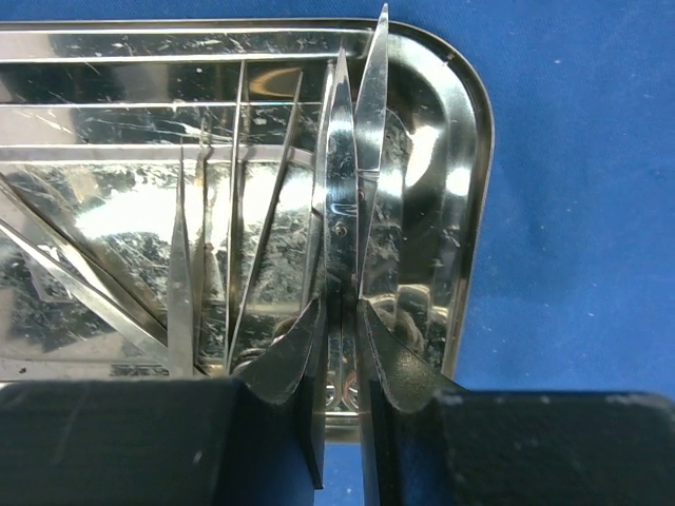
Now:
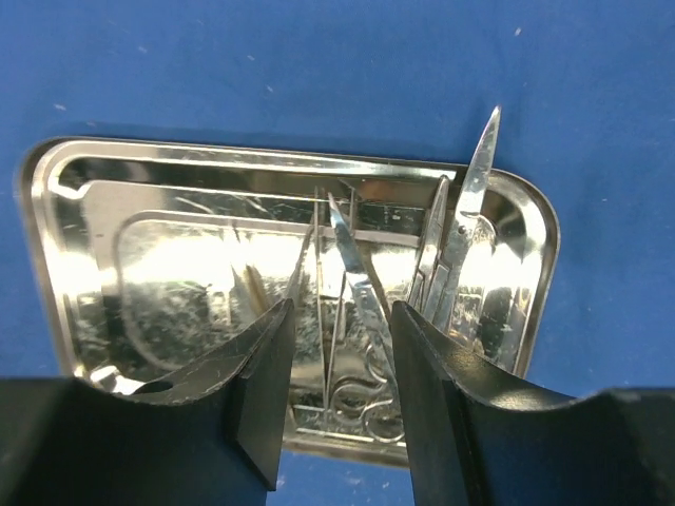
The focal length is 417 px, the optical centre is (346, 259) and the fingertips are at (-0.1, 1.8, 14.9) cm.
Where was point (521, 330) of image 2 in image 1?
[454, 264]
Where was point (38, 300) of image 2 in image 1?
out of view
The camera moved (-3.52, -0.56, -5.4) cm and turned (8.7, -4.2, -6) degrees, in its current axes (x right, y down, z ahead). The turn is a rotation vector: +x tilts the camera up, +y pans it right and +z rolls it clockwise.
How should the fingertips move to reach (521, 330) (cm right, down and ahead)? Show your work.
Same point in image 1: (454, 264)
Lens distortion: small
With the camera's turn undone = (454, 264) rotated by (-8.7, 4.2, 6) degrees = (485, 342)
Parallax in x = 485 - 521 = -36 px
Pixels from centre = 485 - 346 = 139 px
Depth = (focal length · move right - pixels from centre · move ahead) / parallax = (417 · (-3.52) - 139 · (-5.4)) / (-36) = (-1467.84 - (-750.6)) / (-36) = -717.24 / (-36) = 19.9 cm
Right of the camera = (x - centre x) · depth / focal length = (521 - 346) · 19.9 / 417 = 8.4 cm
Down from the camera = (y - centre y) · depth / focal length = (330 - 259) · 19.9 / 417 = 3.4 cm
Offset = (right, down, depth) - fingertips = (8.4, 3.4, 19.9) - (-0.1, 1.8, 14.9) = (8.5, 1.6, 5.0) cm
Between the fingers? no
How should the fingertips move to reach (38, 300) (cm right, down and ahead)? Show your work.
Same point in image 1: out of view, so can't triangulate
Depth ≈ 22.7 cm
Right of the camera ≈ -17.0 cm
Down from the camera ≈ 2.3 cm
Offset = (right, down, depth) - fingertips = (-17.0, 2.3, 22.7) - (-0.1, 1.8, 14.9) = (-16.9, 0.5, 7.8) cm
Between the fingers? no
